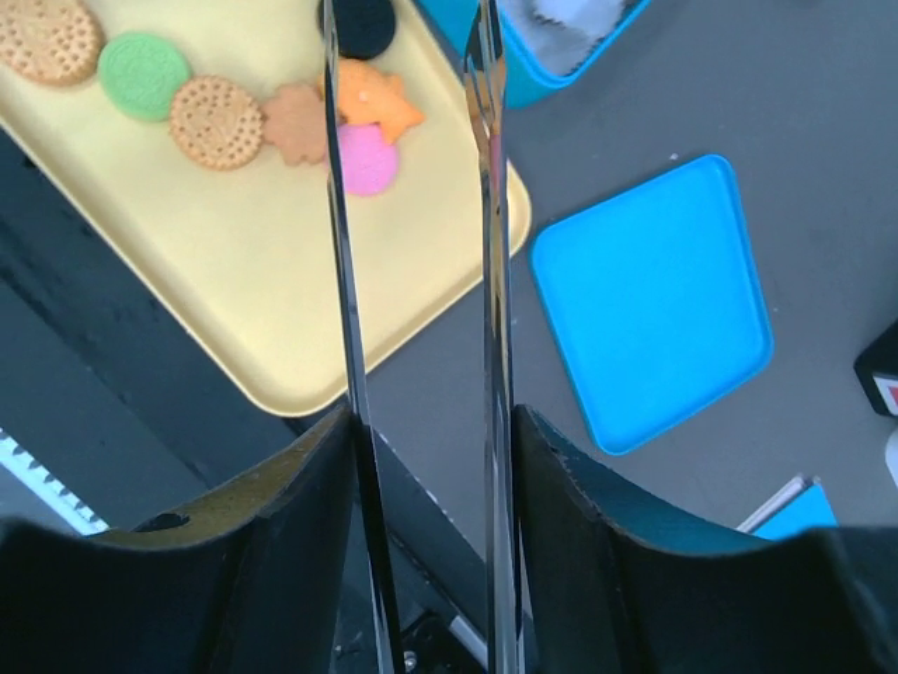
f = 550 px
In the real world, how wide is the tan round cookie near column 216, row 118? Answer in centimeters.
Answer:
Best guess: 4.7 centimeters.
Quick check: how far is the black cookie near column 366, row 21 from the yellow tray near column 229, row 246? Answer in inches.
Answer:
Roughly 6.0 inches.
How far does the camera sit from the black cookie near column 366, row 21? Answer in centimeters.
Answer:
31.7 centimeters or so.
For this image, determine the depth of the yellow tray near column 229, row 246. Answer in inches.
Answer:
12.7 inches.
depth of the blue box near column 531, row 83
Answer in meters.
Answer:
Close to 0.323 meters.
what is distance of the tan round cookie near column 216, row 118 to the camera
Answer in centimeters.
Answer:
That's 29.7 centimeters.
